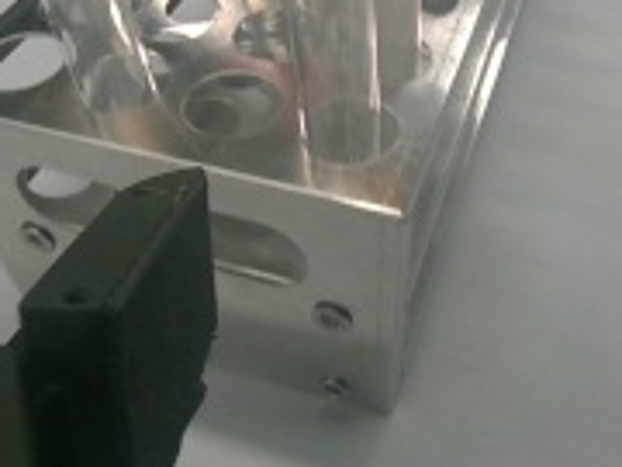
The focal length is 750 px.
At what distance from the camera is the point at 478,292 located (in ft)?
0.674

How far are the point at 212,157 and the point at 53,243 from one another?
5.8 centimetres

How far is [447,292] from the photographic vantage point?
20.6 cm

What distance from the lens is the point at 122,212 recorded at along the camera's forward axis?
0.300 ft

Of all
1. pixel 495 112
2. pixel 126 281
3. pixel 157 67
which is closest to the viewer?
pixel 126 281

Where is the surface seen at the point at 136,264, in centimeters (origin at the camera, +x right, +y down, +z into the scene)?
(-1.8, 0.3, 7.9)

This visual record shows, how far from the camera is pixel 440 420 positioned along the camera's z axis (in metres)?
0.182

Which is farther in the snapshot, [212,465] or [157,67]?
[212,465]

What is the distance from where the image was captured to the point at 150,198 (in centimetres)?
9.4

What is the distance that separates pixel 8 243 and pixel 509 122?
0.517 ft

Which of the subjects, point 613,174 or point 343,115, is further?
point 613,174

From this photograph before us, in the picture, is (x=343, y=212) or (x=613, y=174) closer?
(x=343, y=212)

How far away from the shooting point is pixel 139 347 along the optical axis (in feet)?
0.251

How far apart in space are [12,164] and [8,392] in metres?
0.100

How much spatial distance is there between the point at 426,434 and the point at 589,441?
0.039m

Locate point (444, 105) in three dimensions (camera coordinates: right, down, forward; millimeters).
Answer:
(26, -25, 146)

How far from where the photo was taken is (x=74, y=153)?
14.8 centimetres

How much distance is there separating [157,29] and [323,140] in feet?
0.164

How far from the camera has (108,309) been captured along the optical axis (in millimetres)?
72

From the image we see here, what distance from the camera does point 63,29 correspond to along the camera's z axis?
0.527 ft

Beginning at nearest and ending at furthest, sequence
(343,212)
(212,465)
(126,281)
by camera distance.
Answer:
(126,281)
(343,212)
(212,465)

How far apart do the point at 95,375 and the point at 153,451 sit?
0.012 m

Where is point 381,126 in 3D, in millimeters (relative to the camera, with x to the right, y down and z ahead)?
(14, -20, 141)
